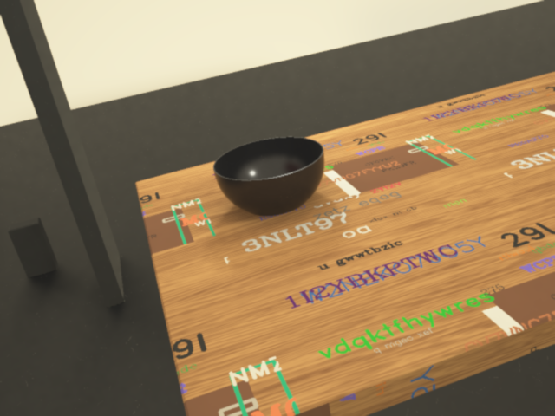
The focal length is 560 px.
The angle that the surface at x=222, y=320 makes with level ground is 0°.
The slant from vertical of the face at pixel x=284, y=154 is 14°.
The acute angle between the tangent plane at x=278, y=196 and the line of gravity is 16°.
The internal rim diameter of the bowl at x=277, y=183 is 13.5 cm.
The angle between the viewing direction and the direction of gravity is 64°.
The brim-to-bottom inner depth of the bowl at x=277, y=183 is 5.4 cm.
